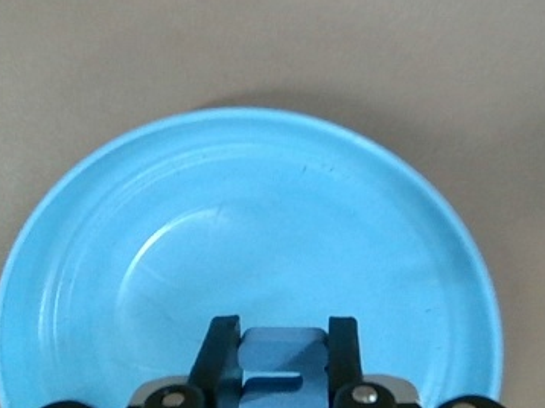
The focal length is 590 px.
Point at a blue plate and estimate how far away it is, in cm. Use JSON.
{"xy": [268, 216], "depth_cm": 23.9}
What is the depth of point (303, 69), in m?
0.24
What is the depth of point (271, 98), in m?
0.24
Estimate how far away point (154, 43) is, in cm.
23.8
